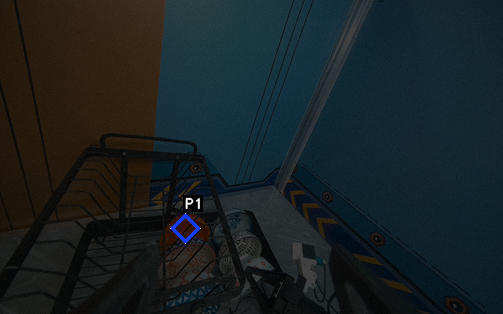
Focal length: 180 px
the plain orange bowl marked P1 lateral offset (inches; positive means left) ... +5
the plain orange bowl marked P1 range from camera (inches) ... 16
